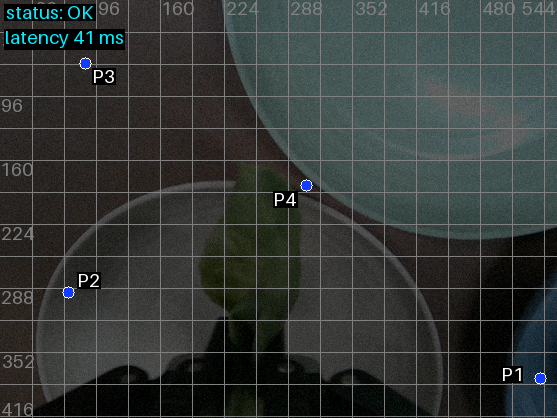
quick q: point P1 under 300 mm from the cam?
Yes.
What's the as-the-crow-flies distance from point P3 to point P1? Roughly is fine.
About 261 mm apart.
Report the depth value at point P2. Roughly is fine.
178 mm, roughly.
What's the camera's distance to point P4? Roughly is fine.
Its depth is about 176 mm.
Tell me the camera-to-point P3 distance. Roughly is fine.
I'd say 173 mm.
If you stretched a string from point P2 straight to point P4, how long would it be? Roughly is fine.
About 126 mm, straight-line.
